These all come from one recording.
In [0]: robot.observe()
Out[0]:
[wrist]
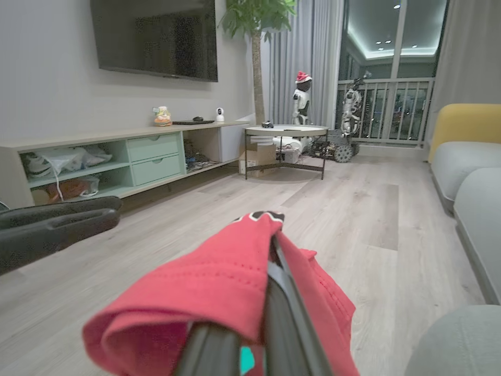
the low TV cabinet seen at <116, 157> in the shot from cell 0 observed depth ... 5.4 feet.
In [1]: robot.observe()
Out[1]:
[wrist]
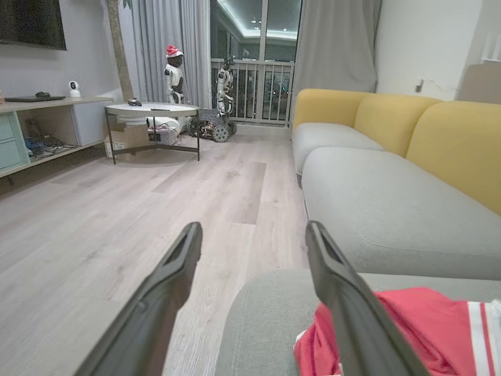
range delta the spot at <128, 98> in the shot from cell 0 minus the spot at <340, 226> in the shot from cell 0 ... 1.4 feet.
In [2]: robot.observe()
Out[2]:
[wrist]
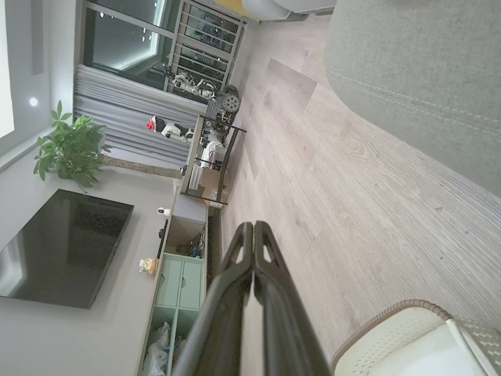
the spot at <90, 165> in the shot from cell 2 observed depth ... 9.6 feet.
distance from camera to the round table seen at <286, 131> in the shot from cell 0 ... 7.4 feet.
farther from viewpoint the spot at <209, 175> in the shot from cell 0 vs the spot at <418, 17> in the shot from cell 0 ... The spot at <418, 17> in the shot from cell 0.
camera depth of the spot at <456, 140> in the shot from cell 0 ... 7.8 feet.
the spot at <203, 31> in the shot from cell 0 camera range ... 7.8 feet.
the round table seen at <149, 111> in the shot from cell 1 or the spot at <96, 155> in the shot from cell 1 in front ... The round table seen at <149, 111> in the shot from cell 1.
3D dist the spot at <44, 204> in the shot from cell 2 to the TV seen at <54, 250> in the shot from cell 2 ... 2.5 feet.
